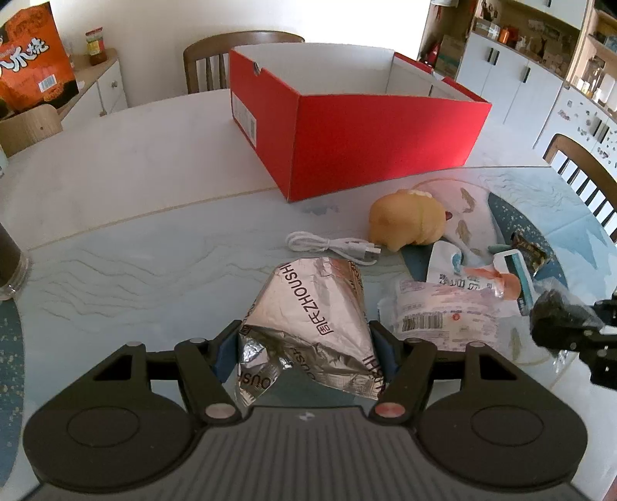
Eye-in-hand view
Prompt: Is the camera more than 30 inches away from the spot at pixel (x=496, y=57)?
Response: yes

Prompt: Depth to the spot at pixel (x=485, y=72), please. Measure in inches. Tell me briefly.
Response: The depth is 67.1 inches.

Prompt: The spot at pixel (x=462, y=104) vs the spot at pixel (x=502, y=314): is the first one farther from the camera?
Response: yes

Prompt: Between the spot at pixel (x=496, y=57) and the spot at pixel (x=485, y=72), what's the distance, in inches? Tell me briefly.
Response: About 7.7 inches apart.

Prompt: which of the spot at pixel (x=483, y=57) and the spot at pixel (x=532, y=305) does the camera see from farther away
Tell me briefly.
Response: The spot at pixel (x=483, y=57), it's more distant.

